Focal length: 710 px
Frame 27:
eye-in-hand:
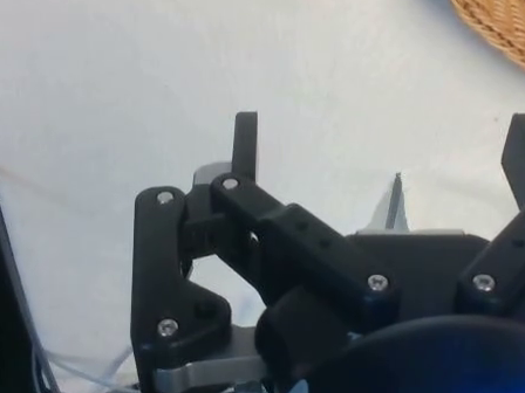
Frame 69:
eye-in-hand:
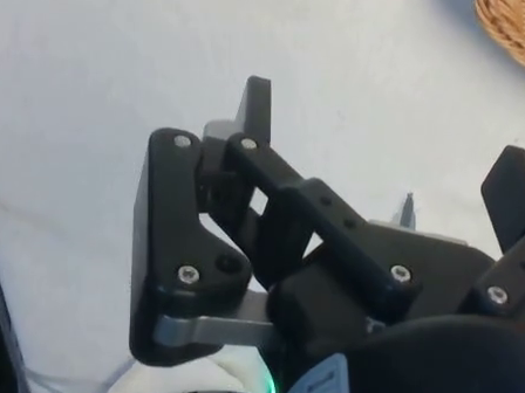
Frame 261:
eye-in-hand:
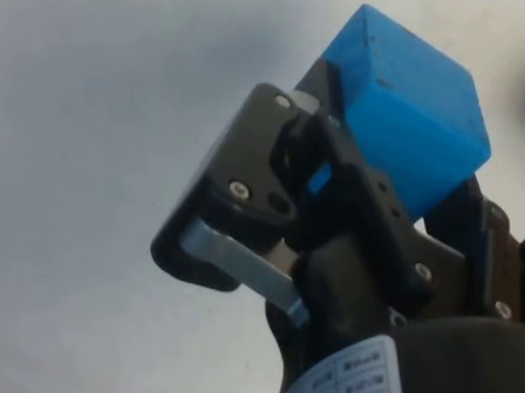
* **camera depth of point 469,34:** 0.36 meters
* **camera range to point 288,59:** 0.37 meters
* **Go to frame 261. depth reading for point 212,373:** 0.55 meters
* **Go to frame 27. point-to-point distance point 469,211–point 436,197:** 0.04 meters
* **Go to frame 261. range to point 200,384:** 0.56 meters
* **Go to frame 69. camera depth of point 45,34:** 0.54 meters
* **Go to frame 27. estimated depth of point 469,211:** 0.71 meters
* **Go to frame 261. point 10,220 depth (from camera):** 0.44 meters
